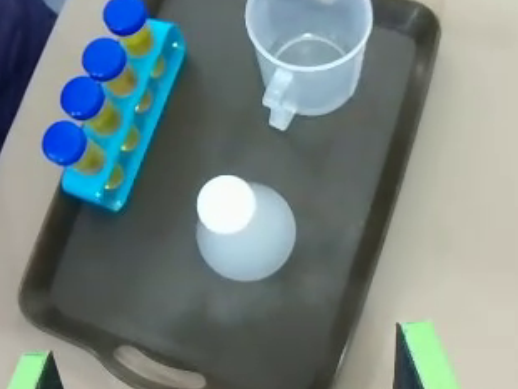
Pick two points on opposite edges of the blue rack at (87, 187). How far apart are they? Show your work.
True size ≈ 16.9 cm
Opposite edges: (89, 200), (161, 22)
Apparent size = √((161 − 89)² + (200 − 22)²) = 192 px
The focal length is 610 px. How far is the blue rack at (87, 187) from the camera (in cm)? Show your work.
Depth = focal length × true size / apparent size = 610 × 16.9 / 192 = 53.7 cm
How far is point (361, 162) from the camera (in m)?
0.51
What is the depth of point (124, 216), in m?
0.55
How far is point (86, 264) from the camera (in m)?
0.55
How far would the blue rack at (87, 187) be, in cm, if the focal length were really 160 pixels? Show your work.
Depth = focal length × true size / apparent size = 160 × 16.9 / 192 = 14.1 cm
